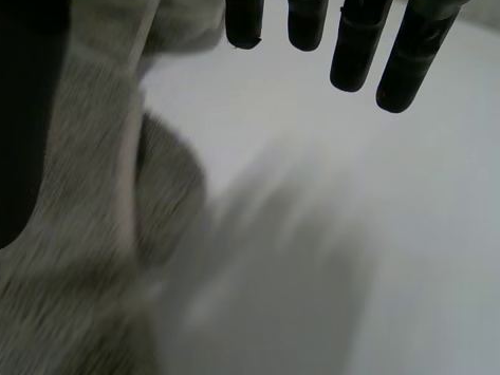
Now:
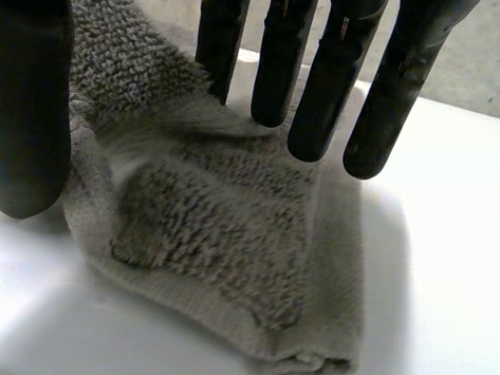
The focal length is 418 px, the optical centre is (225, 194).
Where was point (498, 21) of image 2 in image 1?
out of view
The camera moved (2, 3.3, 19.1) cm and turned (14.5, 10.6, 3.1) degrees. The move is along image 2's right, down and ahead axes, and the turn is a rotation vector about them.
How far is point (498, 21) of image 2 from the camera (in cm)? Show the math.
In image 1: out of view, so can't triangulate
Estimated depth ≈ 47.2 cm
